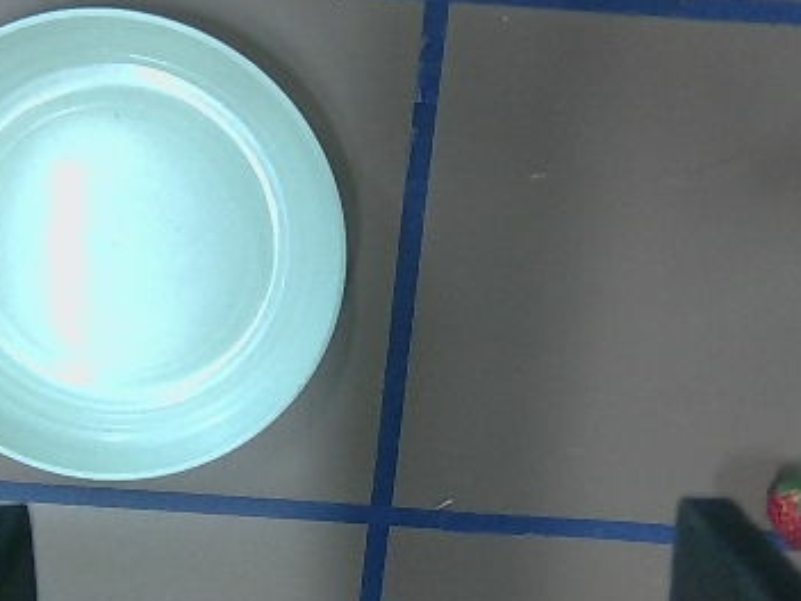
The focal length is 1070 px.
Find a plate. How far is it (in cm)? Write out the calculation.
Location: (108, 244)
Endpoints: (84, 477), (126, 10)
Size in the image = √((126 − 84)² + (477 − 10)²) = 469 px
Actual size ≈ 19.8 cm
Distance = focal length × actual size ÷ size in the image = 1070 × 19.8 ÷ 469 = 45.2 cm
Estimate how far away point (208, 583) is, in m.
0.504
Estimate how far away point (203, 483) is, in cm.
49.0
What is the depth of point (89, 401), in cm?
46.8
